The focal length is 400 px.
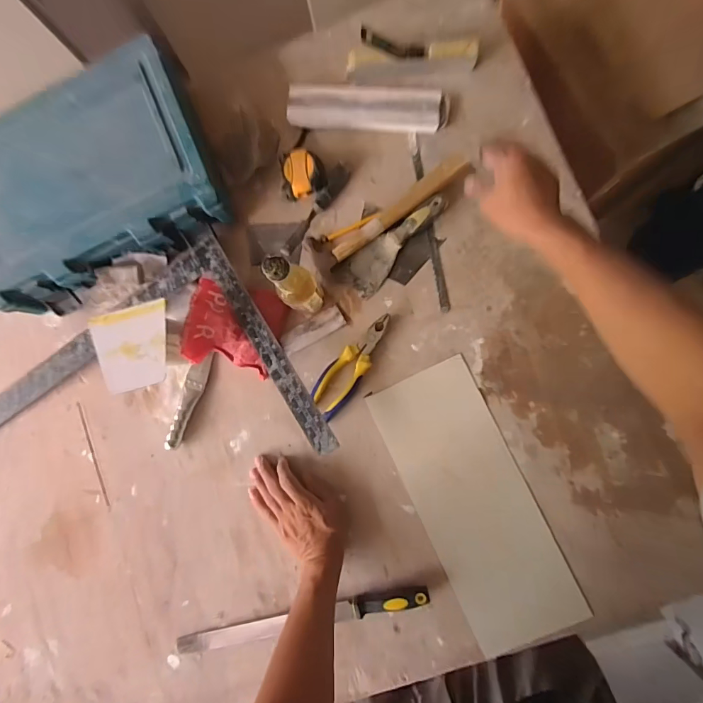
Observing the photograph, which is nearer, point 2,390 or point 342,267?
point 342,267

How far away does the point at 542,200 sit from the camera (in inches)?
18.59

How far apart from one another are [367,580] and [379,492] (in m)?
0.137

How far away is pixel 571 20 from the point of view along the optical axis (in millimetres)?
837

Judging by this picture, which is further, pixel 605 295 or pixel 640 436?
pixel 640 436

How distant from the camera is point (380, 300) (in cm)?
66.6

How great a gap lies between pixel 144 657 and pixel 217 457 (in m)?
0.341

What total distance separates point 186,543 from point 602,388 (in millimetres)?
712

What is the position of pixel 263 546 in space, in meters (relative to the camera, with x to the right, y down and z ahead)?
(-0.144, 0.322, 0.657)

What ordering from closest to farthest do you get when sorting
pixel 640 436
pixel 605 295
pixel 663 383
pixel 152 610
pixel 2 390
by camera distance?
pixel 663 383 → pixel 605 295 → pixel 640 436 → pixel 152 610 → pixel 2 390

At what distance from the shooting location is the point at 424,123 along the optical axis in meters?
0.662

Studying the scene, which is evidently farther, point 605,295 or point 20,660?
point 20,660

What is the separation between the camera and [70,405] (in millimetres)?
707

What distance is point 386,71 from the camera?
0.671 m

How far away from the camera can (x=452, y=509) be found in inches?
24.64

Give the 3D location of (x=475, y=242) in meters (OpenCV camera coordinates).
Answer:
(0.200, -0.176, 0.653)

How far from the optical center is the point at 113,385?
1.868ft

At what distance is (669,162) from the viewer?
1.083 m

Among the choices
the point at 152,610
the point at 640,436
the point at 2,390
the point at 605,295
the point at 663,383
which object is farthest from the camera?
the point at 2,390

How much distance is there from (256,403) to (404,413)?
24.7cm

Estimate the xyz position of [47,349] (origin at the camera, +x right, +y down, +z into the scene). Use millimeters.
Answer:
(-563, -3, 743)

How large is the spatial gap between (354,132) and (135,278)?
0.445 m

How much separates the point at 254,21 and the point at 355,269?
5.169 ft
